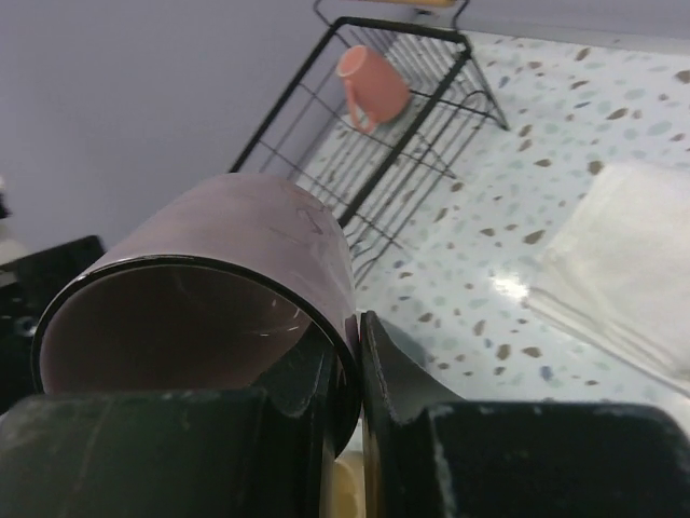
camera depth of the spot at pixel (508,380): 46 centimeters
farther of the spot at pixel (56,17) and the spot at pixel (295,353): the spot at pixel (56,17)
the spot at pixel (43,253)/the spot at pixel (501,287) farther from lens: the spot at pixel (501,287)
less depth (the spot at pixel (66,39) vs the spot at pixel (584,247)): the spot at pixel (584,247)
the spot at pixel (501,287)–the spot at pixel (66,39) distance: 67 centimeters
